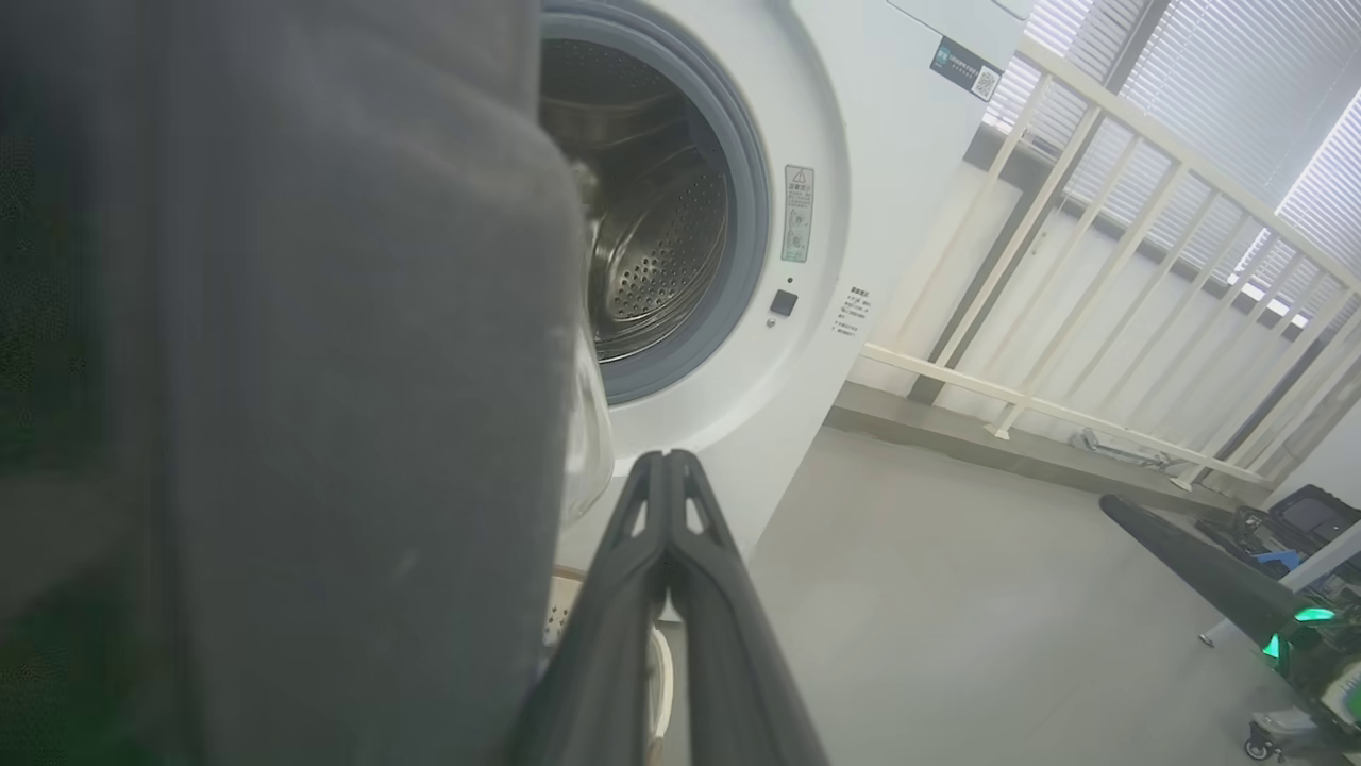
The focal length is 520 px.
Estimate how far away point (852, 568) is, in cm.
82.3
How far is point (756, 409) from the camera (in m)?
0.521
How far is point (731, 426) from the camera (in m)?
0.532
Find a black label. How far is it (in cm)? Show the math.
Position in the image: (967, 69)
Opposite edges: (936, 52), (995, 88)
Size in pixels = sqrt((995 - 936)**2 + (88 - 52)**2) = 69 px
Physical size ~ 5.1 cm
Distance = focal length * physical size / size in pixels = 520 * 5.1 / 69 = 38.4 cm
